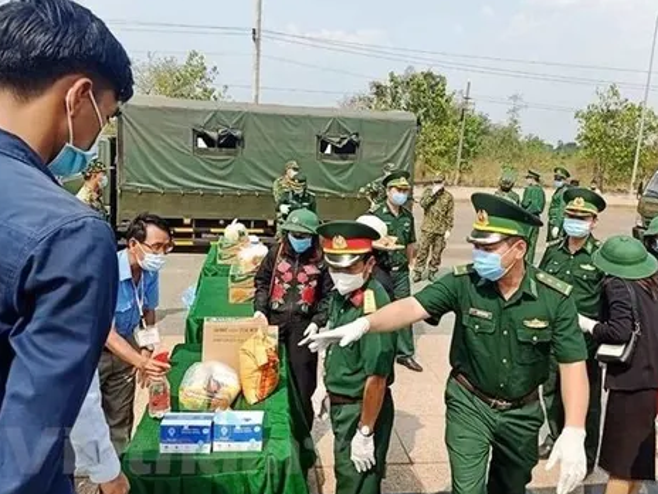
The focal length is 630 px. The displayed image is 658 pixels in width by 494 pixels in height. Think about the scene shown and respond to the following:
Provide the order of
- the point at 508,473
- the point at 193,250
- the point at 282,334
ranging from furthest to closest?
1. the point at 193,250
2. the point at 282,334
3. the point at 508,473

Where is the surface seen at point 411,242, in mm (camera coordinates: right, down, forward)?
(774, -46, 5875)

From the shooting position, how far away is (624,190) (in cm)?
750

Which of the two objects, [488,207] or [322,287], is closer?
[488,207]

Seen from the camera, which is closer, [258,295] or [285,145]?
[258,295]

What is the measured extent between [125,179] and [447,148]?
203 inches

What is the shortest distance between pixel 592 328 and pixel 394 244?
2.18 meters

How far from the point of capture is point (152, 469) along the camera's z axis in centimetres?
189

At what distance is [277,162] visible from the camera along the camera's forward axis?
1062 centimetres

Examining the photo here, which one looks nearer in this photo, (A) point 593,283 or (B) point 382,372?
(B) point 382,372

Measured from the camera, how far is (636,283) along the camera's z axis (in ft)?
8.80

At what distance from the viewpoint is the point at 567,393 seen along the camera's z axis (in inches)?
84.0

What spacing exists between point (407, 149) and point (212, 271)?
21.9ft

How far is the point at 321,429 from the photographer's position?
12.1 feet

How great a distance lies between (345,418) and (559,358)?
2.81ft

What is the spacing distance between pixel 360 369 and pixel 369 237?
0.54m

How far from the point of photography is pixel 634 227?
21.4 ft

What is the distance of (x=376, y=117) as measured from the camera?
1084 centimetres

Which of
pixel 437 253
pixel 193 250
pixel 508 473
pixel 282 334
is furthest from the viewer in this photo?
pixel 193 250

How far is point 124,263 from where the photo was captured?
2.73 metres

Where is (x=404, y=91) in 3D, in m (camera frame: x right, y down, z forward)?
(1.25, -2.55, 10.34)

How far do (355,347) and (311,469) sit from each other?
958 millimetres

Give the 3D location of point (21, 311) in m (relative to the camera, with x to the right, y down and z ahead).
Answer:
(-0.37, 0.08, 0.77)
